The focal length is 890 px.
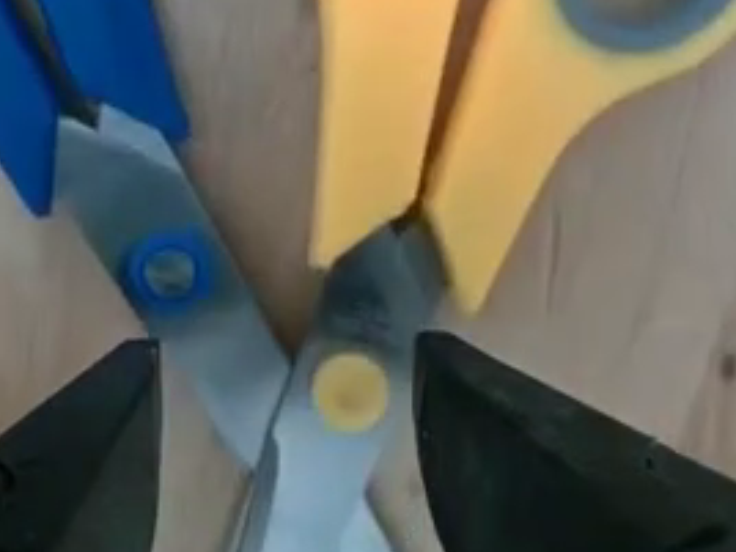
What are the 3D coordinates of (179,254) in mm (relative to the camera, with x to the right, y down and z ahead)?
(-24, -3, 110)

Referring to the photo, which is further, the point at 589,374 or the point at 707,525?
the point at 589,374

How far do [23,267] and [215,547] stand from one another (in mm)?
50

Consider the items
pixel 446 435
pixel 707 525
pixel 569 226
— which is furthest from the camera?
pixel 569 226

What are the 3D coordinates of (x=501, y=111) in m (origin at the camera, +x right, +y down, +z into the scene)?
(0.015, -0.019, 0.105)

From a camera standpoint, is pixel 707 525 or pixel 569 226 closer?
pixel 707 525

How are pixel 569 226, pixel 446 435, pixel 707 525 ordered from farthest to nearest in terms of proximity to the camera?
pixel 569 226 > pixel 446 435 > pixel 707 525

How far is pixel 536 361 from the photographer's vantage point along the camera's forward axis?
0.413 ft

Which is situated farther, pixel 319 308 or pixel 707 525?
pixel 319 308

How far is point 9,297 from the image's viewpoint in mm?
117

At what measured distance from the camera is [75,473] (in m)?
0.07

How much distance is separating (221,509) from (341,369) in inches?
1.25

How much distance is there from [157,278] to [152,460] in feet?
0.08

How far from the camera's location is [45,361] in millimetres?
121

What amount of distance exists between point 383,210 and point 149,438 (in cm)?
3.8

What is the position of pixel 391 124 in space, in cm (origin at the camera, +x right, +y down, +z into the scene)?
(0.2, -1.7, 10.4)

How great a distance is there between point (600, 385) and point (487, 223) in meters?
0.03

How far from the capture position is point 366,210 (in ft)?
0.35

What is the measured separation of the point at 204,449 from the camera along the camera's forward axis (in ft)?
0.42

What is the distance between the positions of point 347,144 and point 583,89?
0.03 meters

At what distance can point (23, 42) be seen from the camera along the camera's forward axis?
9.9 cm

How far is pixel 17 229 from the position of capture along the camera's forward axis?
114mm

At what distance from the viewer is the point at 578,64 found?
105 millimetres
